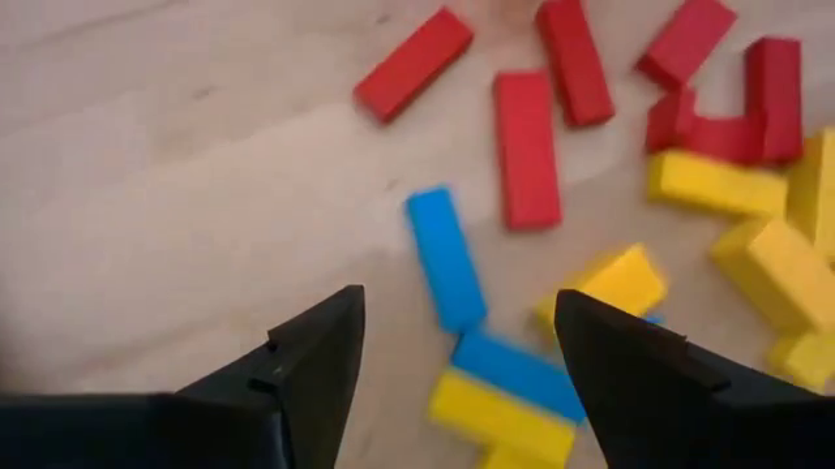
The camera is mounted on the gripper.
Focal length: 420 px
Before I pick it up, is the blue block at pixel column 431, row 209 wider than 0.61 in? Yes.
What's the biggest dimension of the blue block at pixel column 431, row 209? 3.0 in.
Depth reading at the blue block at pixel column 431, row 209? 9.0 in.
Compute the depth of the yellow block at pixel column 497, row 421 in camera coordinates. 8.6 in.
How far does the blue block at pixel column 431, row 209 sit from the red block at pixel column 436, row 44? 3.7 in.
